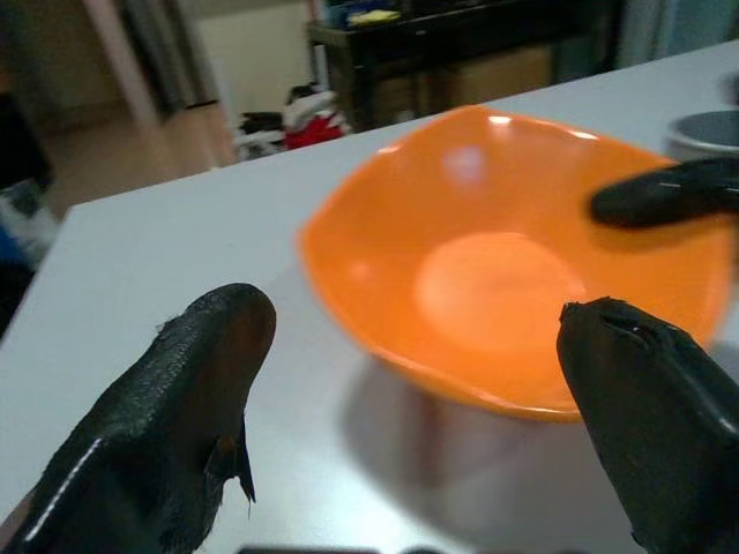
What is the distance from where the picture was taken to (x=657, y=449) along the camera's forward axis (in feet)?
0.229

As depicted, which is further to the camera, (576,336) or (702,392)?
(576,336)

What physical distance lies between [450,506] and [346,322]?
0.302 ft

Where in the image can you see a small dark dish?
[703, 130]

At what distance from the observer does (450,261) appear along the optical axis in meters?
0.291

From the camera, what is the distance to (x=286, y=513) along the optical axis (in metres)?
0.210

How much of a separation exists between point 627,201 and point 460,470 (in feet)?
0.516

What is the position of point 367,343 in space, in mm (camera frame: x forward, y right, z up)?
(183, -3, -25)

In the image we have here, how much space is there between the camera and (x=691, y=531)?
65 mm

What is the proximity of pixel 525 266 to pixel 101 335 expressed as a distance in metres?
0.298

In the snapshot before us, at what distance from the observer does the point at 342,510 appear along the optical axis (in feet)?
0.685

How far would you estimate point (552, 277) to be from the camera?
0.893 feet

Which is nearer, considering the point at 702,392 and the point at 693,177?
the point at 702,392

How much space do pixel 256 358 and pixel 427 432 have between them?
6.41 inches

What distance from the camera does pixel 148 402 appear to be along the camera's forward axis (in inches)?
2.40

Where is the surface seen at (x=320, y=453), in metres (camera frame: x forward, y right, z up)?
(0.234, -0.027, -0.086)

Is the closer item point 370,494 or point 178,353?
point 178,353

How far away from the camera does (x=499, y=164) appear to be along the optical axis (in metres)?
0.299
